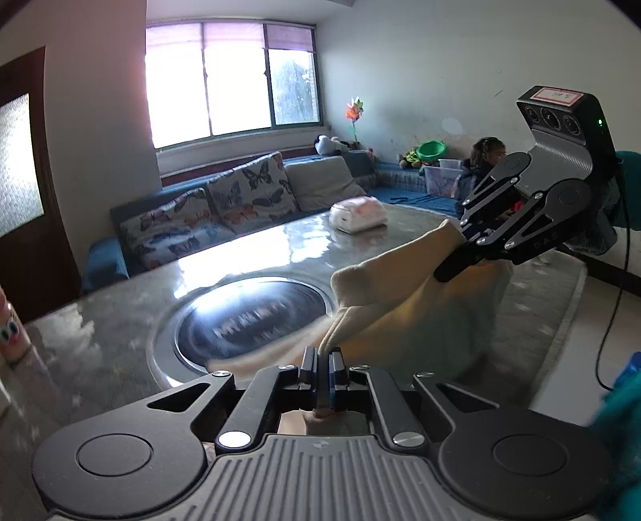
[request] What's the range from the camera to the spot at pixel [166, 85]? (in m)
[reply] 2.05 metres
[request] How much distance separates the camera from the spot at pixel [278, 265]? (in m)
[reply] 0.58 metres
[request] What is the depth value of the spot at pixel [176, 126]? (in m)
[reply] 2.28 metres
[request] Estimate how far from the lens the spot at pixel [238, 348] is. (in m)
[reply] 0.37 metres
